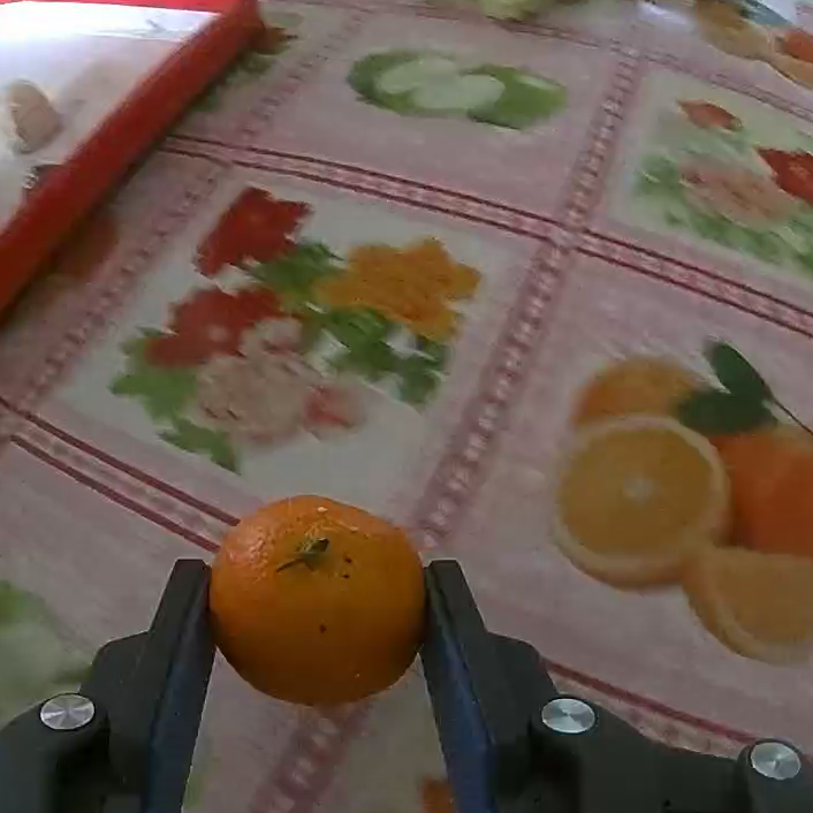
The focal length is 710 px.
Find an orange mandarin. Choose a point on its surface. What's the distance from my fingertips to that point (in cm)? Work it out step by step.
Where the fingertips would meet: pixel (313, 594), depth: about 12.9 cm
Orange mandarin: pixel (317, 599), depth: about 9.9 cm
Ahead = object depth - fingertip depth = 9.9 - 12.9 = -3.0 cm
Right of the fingertips: about 0.0 cm
Down from the fingertips: about -0.8 cm
Total distance = sqrt(ahead^2 + right^2 + down^2) = sqrt((-3.0)^2 + 0.0^2 + (-0.8)^2) = 3.1 cm
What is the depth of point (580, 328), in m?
0.181
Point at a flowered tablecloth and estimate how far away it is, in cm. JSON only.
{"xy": [717, 184], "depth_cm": 20.1}
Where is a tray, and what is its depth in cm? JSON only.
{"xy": [38, 253], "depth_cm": 21.3}
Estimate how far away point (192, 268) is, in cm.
21.4
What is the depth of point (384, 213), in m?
0.214
